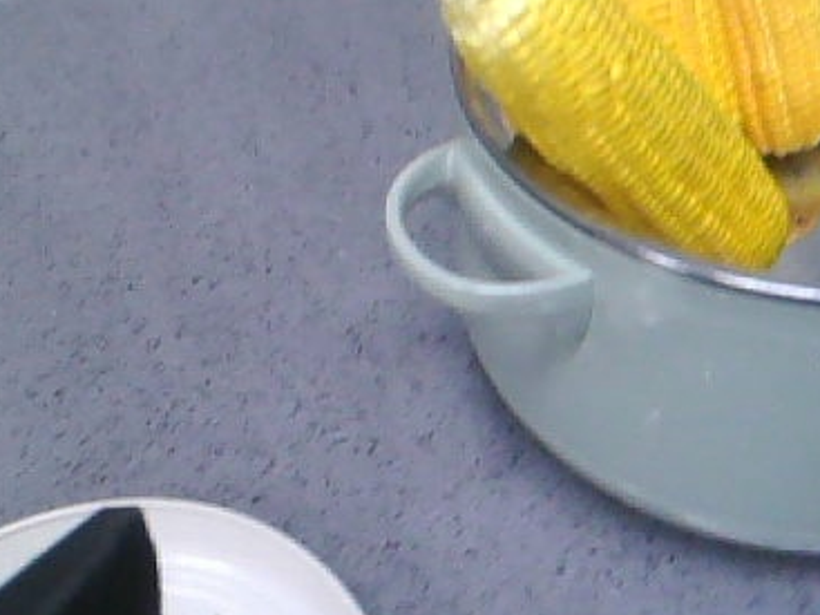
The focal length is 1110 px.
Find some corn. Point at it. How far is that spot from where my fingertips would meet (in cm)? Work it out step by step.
Where the fingertips would meet: at (502, 564), depth ≈ 12.0 cm
Corn: at (588, 83), depth ≈ 29.9 cm
Forward = object depth - fingertip depth = 29.9 - 12.0 = 17.9 cm
Right of the fingertips ≈ 2.4 cm
Down from the fingertips ≈ -8.5 cm
Total distance = sqrt(forward^2 + right^2 + down^2) = sqrt(17.9^2 + 2.4^2 + (-8.5)^2) = 20.0 cm
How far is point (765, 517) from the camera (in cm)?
33.4
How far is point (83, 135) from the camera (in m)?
0.554
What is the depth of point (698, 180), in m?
0.332
